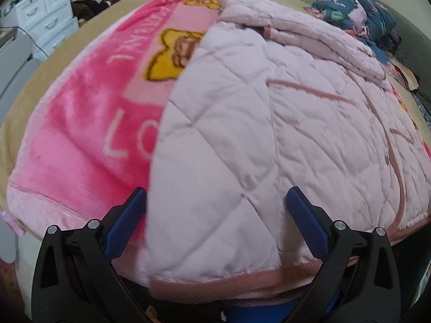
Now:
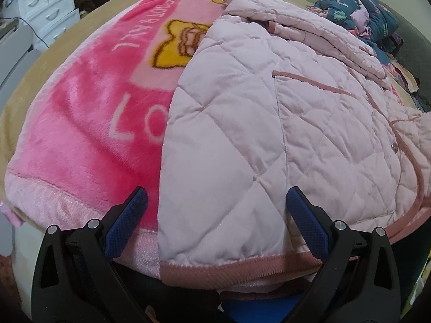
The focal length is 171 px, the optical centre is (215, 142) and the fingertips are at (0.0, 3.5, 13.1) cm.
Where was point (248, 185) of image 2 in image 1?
[236, 203]
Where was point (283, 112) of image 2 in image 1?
[276, 122]
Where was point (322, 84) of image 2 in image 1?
[319, 90]
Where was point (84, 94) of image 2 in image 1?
[79, 110]
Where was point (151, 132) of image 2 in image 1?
[144, 149]
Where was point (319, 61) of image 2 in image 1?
[316, 66]
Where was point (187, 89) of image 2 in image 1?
[177, 104]
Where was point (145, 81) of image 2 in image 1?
[138, 95]
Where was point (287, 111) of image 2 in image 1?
[281, 121]
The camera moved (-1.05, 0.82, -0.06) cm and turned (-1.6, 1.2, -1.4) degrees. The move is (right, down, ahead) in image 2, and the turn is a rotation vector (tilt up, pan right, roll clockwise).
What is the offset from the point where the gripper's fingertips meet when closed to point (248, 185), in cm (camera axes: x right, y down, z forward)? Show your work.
Same point in image 1: (236, 203)
Lens distortion: small
With the camera's turn undone = (236, 203) rotated by (1.6, -1.2, 1.4) degrees = (231, 198)
Disparity in x = 231 - 248 = -17 px
Pixels from centre = 231 - 215 = 16 px
Depth = (focal length × move right - pixels from centre × move ahead) / disparity = (171 × (-1.05) - 16 × (-0.06)) / (-17) = (-179.55 - (-0.96)) / (-17) = -178.59 / (-17) = 10.5 cm
Right of the camera ≈ 2.1 cm
Down from the camera ≈ 2.8 cm
Offset = (right, down, depth) - fingertips = (2.1, 2.8, 10.5) - (0.0, 3.5, 13.1) = (2.1, -0.7, -2.6) cm
If I closed now, would that point be between the fingertips? maybe
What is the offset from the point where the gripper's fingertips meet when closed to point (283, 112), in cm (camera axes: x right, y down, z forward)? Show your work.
Same point in image 1: (276, 122)
Lens distortion: too large to triangulate
Depth ≈ 13.9 cm
Right of the camera ≈ 5.8 cm
Down from the camera ≈ -2.6 cm
Offset = (right, down, depth) - fingertips = (5.8, -2.6, 13.9) - (0.0, 3.5, 13.1) = (5.8, -6.1, 0.8) cm
If I closed now, would that point be between the fingertips? no
